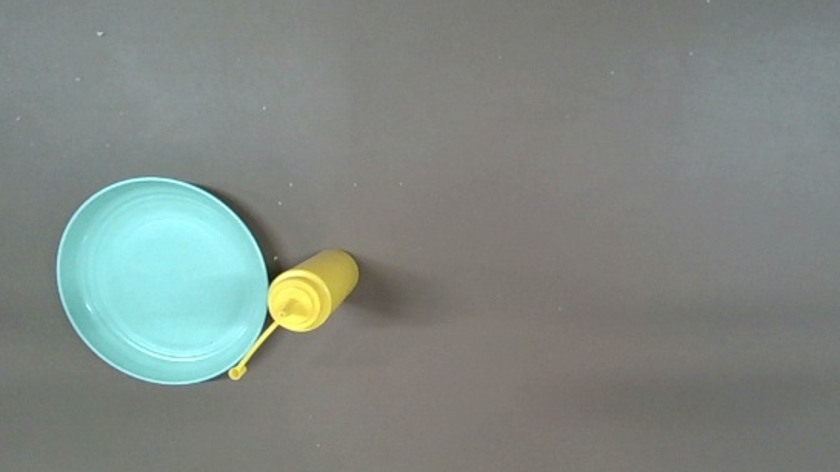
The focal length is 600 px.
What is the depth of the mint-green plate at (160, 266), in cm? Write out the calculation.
Actual size: about 19.6 cm
Opposite edges: (84, 202), (239, 357)
Size in the image = sqrt((239 - 84)^2 + (357 - 202)^2) = 219 px
Depth = focal length * actual size / size in the image = 600 * 19.6 / 219 = 53.7 cm
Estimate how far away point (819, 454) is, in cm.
62.3
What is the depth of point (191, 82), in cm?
53.9
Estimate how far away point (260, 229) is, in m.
0.57
